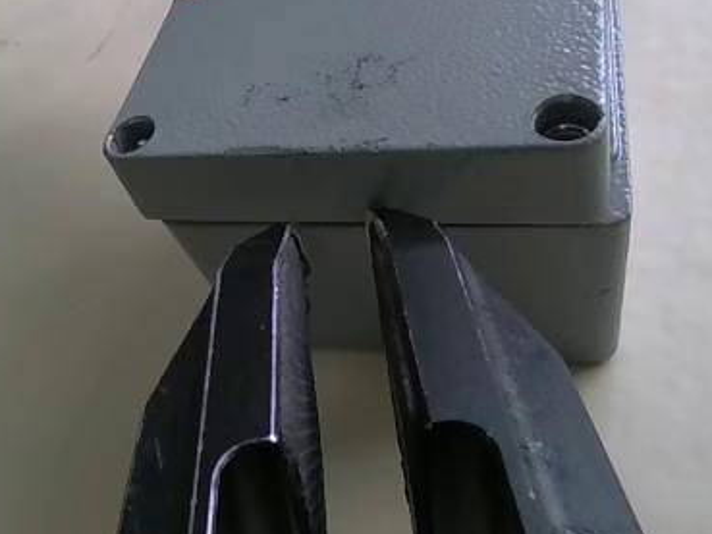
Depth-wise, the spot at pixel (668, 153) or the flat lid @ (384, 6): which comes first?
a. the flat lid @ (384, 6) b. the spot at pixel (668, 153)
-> a
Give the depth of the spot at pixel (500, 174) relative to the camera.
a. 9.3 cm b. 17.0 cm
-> a
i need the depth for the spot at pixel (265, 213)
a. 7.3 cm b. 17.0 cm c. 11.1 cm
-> c
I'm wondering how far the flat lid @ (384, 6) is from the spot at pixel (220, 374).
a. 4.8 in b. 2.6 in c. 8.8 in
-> b
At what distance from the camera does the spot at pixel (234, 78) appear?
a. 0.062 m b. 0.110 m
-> b
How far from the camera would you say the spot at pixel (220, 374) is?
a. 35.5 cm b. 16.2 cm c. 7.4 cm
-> c
